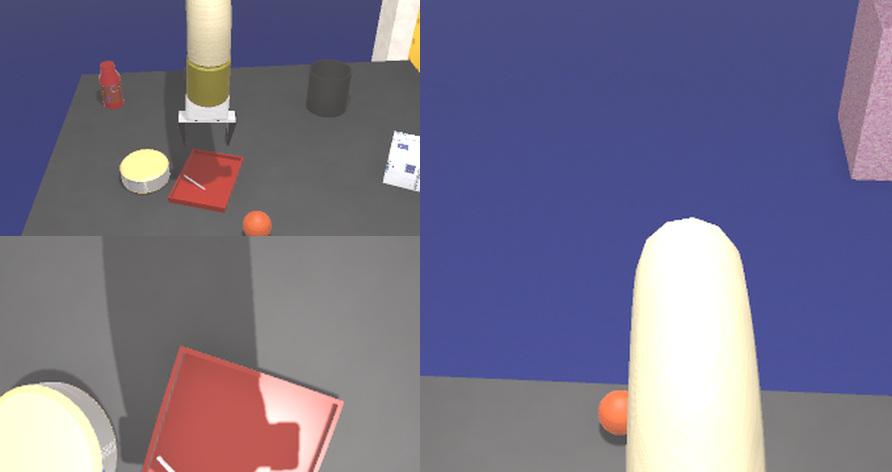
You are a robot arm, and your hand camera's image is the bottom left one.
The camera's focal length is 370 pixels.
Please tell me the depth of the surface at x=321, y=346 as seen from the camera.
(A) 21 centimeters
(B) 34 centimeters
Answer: (A)
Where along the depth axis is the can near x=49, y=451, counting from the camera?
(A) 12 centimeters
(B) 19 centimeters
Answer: (B)
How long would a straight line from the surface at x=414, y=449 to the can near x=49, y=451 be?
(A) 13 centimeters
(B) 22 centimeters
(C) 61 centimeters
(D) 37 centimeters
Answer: (B)
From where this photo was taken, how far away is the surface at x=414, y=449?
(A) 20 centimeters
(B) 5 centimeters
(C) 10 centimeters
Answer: (A)
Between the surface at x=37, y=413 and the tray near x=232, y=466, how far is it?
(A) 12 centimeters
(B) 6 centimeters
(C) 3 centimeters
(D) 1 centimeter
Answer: (A)
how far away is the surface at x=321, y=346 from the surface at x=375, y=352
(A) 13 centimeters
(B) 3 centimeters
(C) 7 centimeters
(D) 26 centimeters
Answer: (B)
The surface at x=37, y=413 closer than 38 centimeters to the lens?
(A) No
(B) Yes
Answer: (B)
